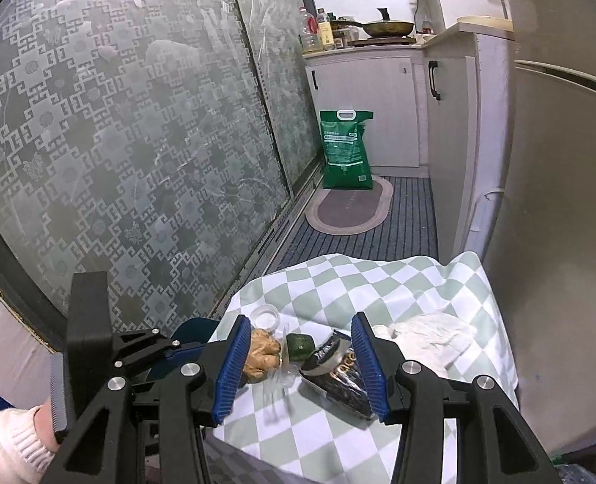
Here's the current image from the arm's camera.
Tell me the distance from the camera to the spot at pixel 373,167. (in cm) Digits only.
137.4
How far off is the spot at pixel 412,397 from the spot at pixel 199,400 (cm)? Digits only.
6.3
Is the separation between the spot at pixel 150,399 and the camera under 4cm?
no
What's the distance to the spot at pixel 217,162 from the camera position (cm)? Digits only.
69.0
